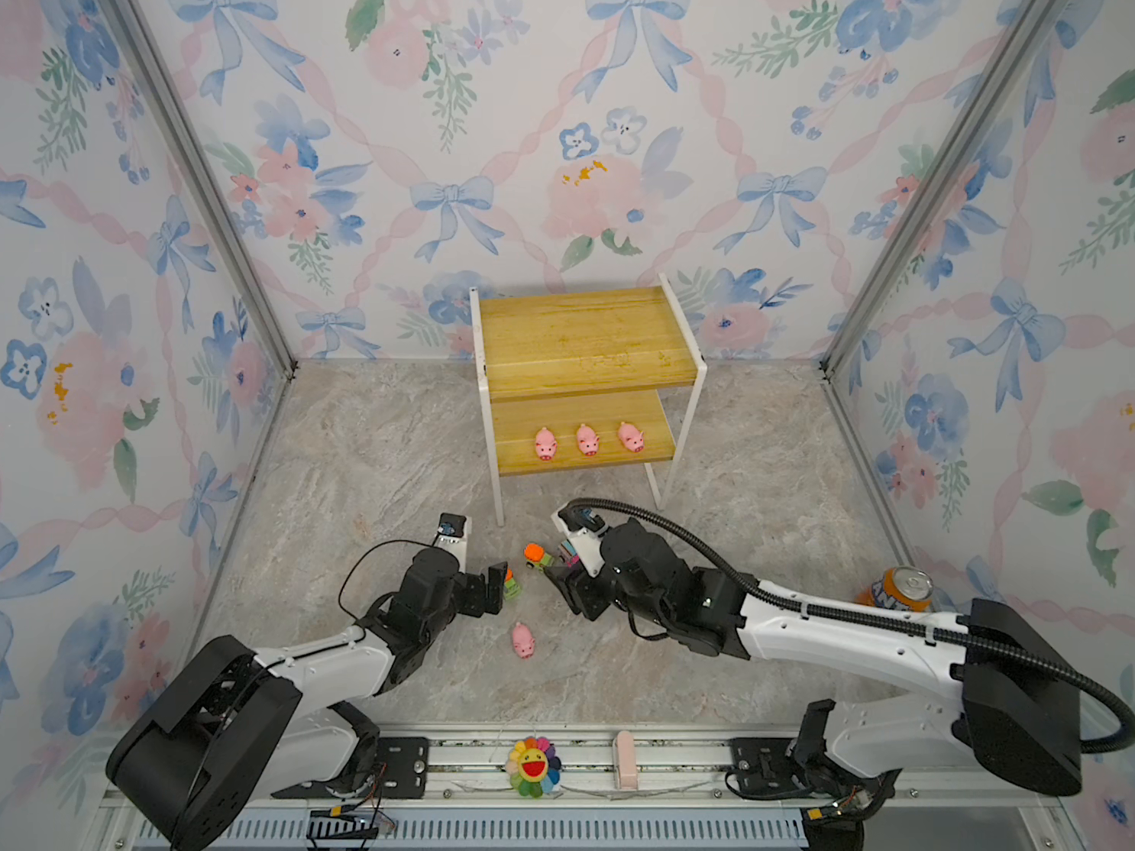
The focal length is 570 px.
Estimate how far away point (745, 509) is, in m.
1.004
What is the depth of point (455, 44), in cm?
80.4
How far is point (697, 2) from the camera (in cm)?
76.6
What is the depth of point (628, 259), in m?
1.067
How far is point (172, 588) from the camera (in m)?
0.868
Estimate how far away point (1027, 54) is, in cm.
76.8
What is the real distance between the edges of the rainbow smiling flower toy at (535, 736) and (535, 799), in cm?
7.0
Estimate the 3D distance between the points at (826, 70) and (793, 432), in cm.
60.7
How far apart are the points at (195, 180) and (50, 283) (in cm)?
35.7
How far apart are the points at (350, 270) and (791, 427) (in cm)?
90.7
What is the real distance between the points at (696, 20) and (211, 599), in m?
1.147
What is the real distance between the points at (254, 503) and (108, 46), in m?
0.704
